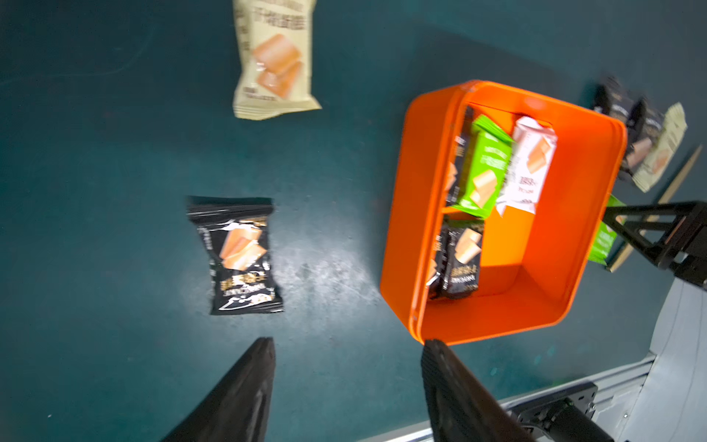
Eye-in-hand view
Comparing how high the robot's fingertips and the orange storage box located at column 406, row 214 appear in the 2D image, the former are lower.
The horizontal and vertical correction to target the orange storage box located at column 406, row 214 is 4.3 centimetres right and 0.2 centimetres up.
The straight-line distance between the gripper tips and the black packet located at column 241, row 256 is 10.7 centimetres.
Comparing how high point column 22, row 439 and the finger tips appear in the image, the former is lower.
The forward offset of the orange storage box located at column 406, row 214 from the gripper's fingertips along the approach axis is 11.0 centimetres.
